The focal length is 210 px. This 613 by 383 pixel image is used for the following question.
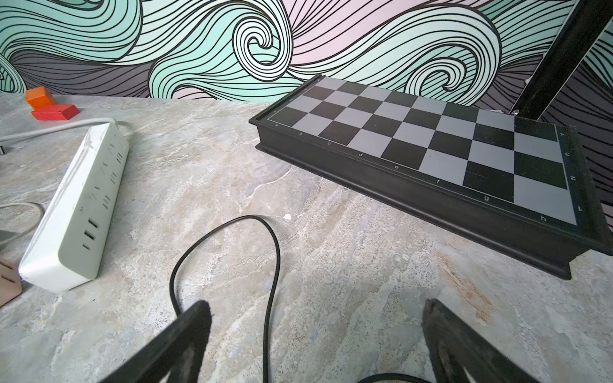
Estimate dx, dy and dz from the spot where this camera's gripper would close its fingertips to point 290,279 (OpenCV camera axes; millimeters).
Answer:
(-20, 25, 97)

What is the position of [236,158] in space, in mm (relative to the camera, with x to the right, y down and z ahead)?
(-107, -42, 305)

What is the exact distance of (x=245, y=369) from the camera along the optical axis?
0.151 metres

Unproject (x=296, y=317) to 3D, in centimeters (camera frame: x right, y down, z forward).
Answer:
(-1.3, 9.6, 17.3)

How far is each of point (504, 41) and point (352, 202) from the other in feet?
1.200

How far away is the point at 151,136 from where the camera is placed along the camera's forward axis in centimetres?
34.9

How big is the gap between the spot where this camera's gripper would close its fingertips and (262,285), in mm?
108

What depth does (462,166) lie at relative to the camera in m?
0.223

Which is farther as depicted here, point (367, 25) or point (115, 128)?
point (367, 25)

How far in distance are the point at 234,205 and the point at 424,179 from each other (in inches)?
8.08

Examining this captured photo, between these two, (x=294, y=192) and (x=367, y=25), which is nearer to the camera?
(x=294, y=192)

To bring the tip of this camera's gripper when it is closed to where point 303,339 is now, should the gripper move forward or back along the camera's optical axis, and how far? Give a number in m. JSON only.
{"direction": "forward", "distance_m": 0.068}

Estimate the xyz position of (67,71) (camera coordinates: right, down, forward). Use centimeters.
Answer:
(-54.6, -24.6, 47.9)

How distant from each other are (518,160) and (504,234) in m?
0.088

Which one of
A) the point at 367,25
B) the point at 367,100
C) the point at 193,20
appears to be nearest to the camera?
the point at 367,100

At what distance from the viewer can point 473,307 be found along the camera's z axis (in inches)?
6.88

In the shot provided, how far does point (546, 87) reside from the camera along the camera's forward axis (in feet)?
1.103

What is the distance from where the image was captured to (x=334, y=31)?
0.371 meters

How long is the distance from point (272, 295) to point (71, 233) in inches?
7.09

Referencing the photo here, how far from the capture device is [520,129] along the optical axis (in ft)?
0.860

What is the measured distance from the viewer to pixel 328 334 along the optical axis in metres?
0.164

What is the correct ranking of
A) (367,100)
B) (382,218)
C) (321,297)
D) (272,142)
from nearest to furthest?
(321,297)
(382,218)
(272,142)
(367,100)

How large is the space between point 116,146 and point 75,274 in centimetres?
18.0

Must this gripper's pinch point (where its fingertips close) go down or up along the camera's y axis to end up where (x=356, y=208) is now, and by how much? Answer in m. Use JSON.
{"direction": "up", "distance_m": 0.031}

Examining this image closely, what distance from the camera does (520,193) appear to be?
197mm

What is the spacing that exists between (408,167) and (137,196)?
318 mm

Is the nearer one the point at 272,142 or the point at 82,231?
the point at 82,231
